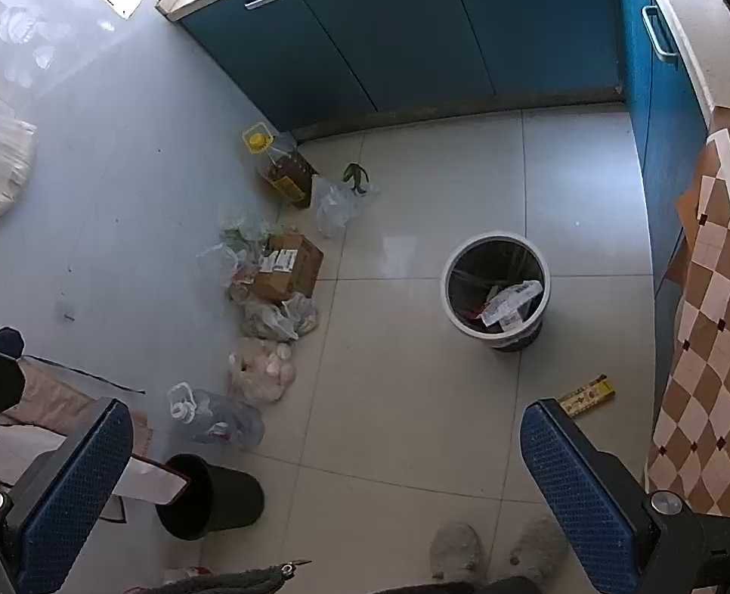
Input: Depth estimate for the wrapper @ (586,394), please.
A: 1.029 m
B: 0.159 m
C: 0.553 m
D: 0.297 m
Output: A
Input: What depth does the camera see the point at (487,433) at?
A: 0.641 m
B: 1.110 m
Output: B
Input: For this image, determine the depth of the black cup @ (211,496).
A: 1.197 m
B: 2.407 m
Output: A
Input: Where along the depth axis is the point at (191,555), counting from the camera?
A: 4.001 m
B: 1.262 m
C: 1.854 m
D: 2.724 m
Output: B
